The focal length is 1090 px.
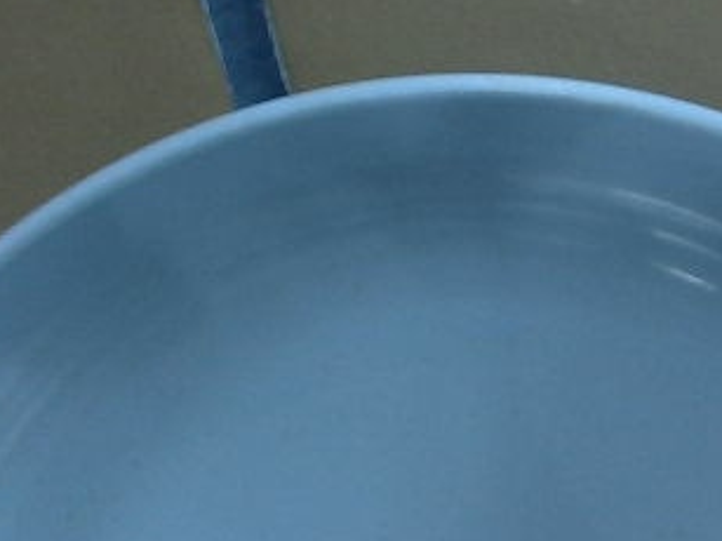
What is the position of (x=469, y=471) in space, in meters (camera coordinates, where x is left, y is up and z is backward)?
(-0.016, -0.029, -0.158)

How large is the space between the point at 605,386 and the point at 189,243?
62 mm

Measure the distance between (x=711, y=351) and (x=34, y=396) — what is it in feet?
0.311

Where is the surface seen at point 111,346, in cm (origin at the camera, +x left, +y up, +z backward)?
(3.5, -1.1, -15.7)

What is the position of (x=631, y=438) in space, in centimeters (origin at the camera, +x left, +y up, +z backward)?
(-3.8, -2.4, -15.5)

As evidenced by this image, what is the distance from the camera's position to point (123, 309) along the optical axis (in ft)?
0.506

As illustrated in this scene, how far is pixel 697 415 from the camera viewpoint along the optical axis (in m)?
0.153

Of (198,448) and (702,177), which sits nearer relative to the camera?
(702,177)

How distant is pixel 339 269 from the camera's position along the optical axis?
0.155 metres

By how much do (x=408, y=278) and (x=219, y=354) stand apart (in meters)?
0.029

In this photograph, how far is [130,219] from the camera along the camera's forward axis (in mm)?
145

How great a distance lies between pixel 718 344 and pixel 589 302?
0.74 inches

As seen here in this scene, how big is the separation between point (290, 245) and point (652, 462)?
2.34 inches

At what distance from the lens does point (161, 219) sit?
146mm

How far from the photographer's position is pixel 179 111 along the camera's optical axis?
0.166 m

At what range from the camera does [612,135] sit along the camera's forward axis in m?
0.135

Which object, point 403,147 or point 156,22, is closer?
point 403,147

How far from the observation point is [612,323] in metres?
0.153

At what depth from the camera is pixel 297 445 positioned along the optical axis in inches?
6.33
